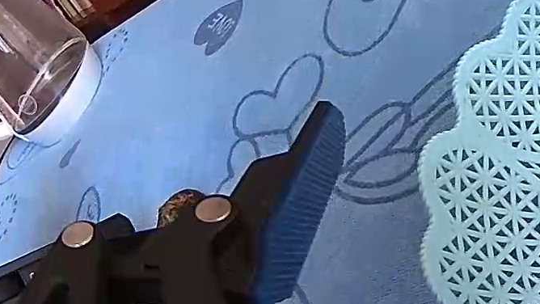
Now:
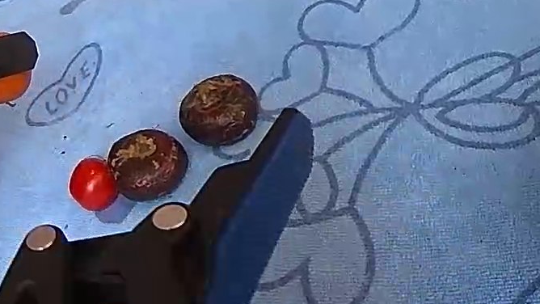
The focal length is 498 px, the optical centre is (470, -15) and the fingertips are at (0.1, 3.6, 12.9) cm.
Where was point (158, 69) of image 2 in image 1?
[141, 198]
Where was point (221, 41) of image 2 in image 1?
[180, 158]
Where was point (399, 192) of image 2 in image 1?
[324, 258]
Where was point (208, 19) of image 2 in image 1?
[167, 140]
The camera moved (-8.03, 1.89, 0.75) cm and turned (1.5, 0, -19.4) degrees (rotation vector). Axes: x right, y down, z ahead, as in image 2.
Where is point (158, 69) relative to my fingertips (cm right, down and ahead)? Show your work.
Match in image 1: (141, 198)
Lens distortion: too large to triangulate
Depth ≈ 26.9 cm
Right of the camera ≈ -19.8 cm
Down from the camera ≈ 5.4 cm
Offset = (right, down, depth) - fingertips = (-19.8, 5.4, 26.9) - (0.1, 3.6, 12.9) = (-19.9, 1.8, 14.0) cm
Between the fingers? no
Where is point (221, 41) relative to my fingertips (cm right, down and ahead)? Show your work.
Match in image 1: (180, 158)
Lens distortion: too large to triangulate
Depth ≈ 29.0 cm
Right of the camera ≈ -15.9 cm
Down from the camera ≈ 3.6 cm
Offset = (right, down, depth) - fingertips = (-15.9, 3.6, 29.0) - (0.1, 3.6, 12.9) = (-16.0, 0.0, 16.1) cm
Between the fingers? no
